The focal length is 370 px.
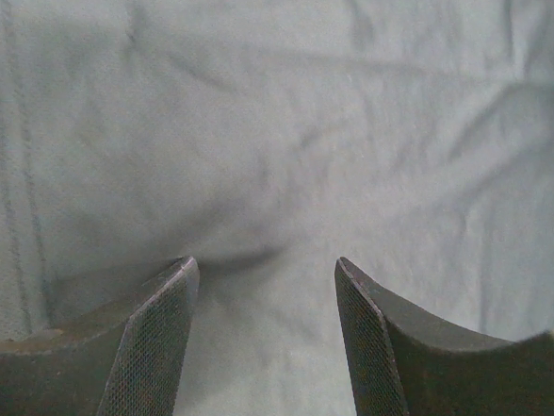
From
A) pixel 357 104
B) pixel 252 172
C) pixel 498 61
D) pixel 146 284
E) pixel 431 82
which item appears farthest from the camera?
pixel 498 61

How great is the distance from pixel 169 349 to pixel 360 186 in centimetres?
11.9

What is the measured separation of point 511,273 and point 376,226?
14.6 centimetres

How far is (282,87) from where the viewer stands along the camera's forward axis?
0.157 m

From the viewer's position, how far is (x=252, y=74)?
0.150 meters

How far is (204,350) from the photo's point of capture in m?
0.159

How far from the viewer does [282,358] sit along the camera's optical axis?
18.0 cm

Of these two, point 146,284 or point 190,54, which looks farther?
point 190,54

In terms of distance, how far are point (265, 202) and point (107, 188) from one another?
6.3 centimetres

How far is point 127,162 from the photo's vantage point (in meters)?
0.133

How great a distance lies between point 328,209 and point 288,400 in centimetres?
10.0

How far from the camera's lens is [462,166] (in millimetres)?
221

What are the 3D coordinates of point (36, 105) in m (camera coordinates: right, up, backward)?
(-0.076, 0.033, -0.117)

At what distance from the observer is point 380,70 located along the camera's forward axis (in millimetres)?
180

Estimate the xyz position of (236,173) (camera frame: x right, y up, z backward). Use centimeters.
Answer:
(-1.7, 1.4, -15.4)

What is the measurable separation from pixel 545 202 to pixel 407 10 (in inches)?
7.48

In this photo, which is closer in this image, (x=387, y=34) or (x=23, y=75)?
(x=23, y=75)

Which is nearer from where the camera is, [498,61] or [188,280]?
[188,280]

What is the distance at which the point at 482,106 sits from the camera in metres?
0.222

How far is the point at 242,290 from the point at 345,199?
6.7cm

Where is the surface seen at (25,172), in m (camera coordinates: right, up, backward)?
(-0.081, 0.012, -0.119)

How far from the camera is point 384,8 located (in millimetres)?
176

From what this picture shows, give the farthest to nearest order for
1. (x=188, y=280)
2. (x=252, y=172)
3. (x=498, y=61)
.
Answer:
1. (x=498, y=61)
2. (x=252, y=172)
3. (x=188, y=280)
